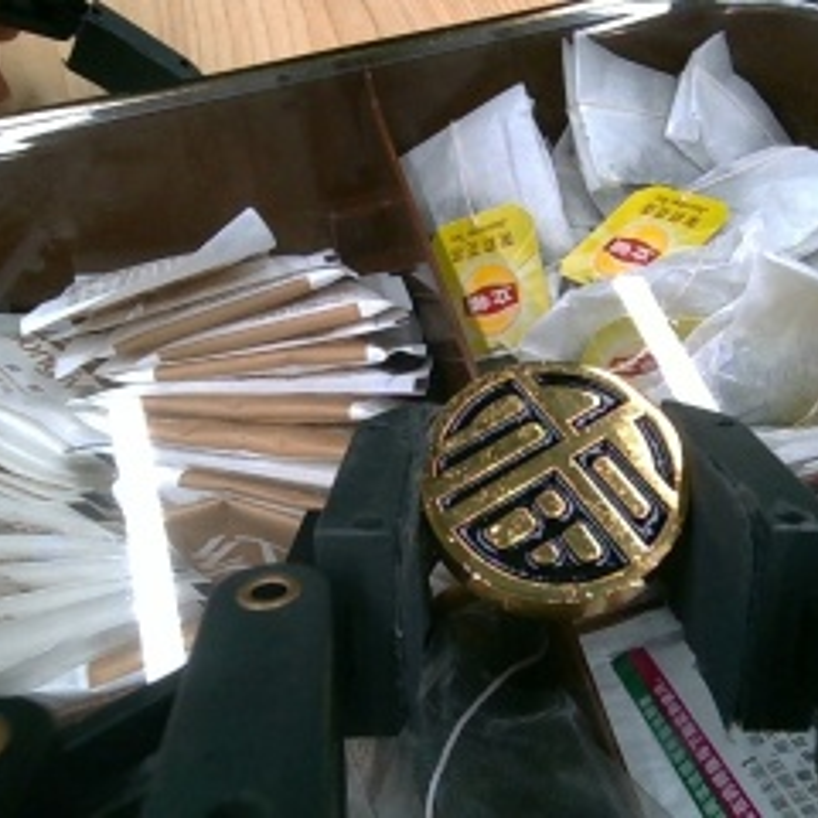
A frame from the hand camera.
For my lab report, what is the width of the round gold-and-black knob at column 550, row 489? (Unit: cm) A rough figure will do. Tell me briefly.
3 centimeters
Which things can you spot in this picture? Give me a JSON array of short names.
["tea bags", "yellow tea tags", "slim brown and white packets", "round knob", "gripper jaws", "divided box", "wooden surface"]
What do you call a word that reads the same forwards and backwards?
A palindrome
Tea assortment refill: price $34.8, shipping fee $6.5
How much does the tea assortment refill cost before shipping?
$34.8
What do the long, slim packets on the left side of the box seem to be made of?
They seem to be made of paper.
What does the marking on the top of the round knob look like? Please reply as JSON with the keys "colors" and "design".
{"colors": ["gold", "black"], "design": "raised, stylized character-like emblem inside a circle"}
